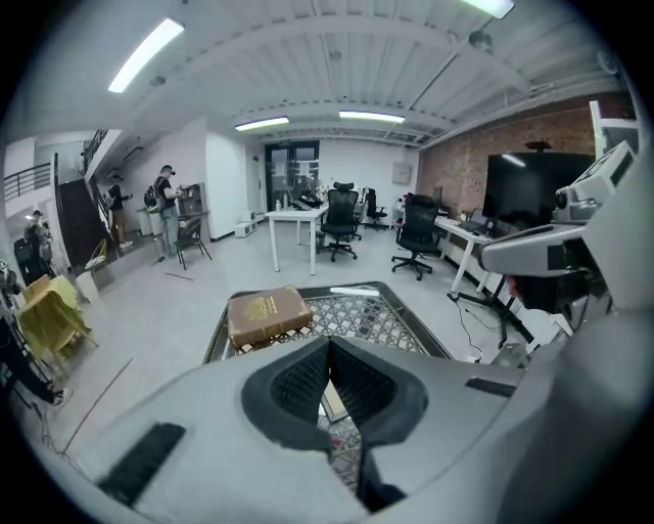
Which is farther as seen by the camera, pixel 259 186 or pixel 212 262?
pixel 259 186

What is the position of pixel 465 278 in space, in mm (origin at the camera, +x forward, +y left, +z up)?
(1930, -2143, -282)

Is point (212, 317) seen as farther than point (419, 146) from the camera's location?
No

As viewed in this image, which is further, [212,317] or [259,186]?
[259,186]

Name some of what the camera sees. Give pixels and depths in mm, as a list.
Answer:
- book (267, 313): 393 mm

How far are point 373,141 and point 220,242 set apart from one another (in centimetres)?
499.7

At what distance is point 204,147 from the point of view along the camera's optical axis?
220.8 centimetres

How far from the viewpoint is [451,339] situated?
1.06 metres

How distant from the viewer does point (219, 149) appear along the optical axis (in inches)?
101.66

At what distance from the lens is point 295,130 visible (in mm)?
3681

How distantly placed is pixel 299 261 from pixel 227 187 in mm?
2766

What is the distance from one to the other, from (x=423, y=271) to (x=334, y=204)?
178.7cm

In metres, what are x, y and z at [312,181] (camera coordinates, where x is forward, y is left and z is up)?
(3.089, 0.323, 1.688)

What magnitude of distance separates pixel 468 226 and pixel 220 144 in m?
4.82

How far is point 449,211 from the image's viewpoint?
2.60 metres

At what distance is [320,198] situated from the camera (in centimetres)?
287.4

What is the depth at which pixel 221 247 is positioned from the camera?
2785 millimetres

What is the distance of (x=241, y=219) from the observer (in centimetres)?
377.9
